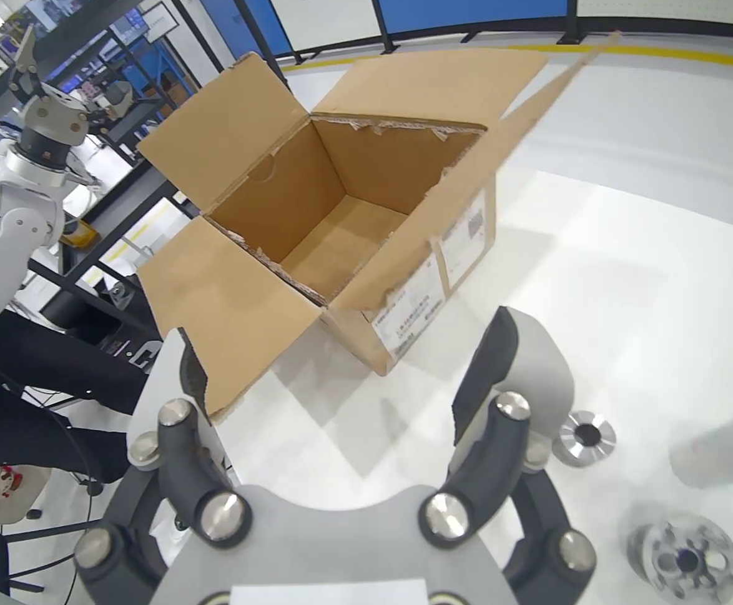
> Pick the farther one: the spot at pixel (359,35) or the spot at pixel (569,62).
spot at pixel (359,35)
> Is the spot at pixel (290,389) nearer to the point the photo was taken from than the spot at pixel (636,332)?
No
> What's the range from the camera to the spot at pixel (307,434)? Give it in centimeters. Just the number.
36
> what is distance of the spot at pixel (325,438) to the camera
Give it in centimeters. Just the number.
35
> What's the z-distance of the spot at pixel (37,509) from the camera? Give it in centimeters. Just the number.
125
